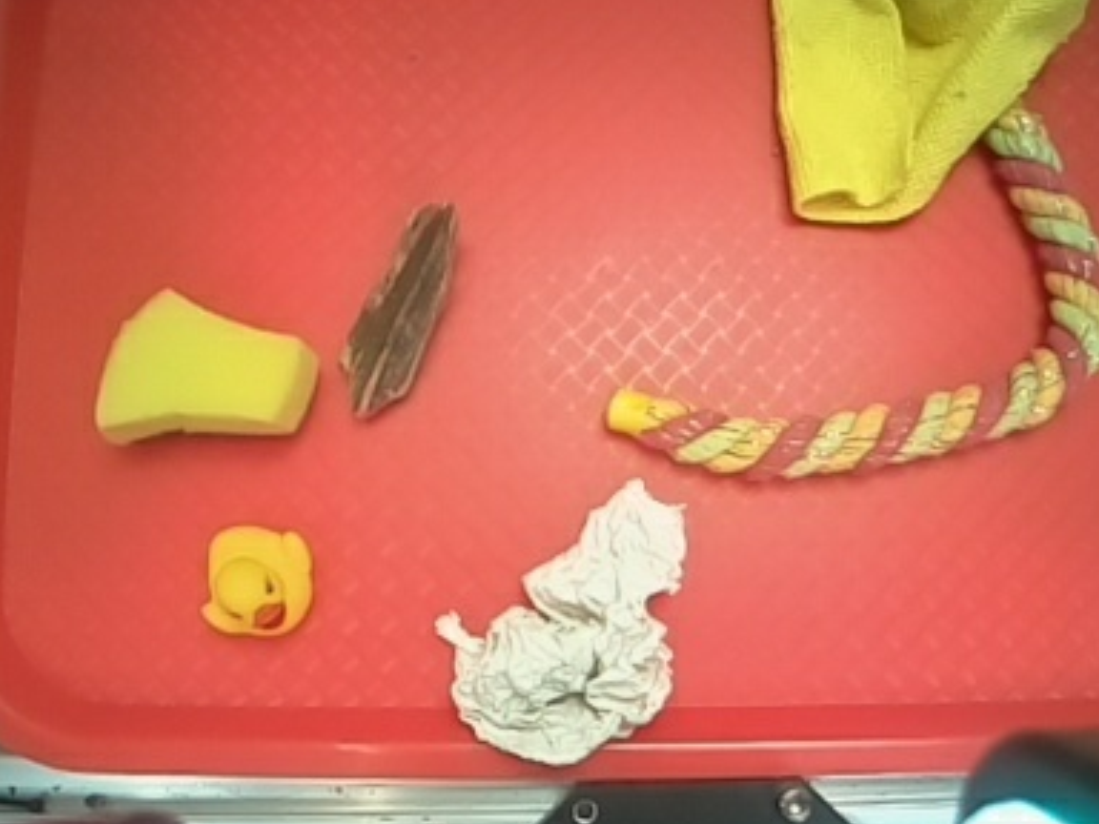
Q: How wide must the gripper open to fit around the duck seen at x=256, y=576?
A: 2.8cm or so.
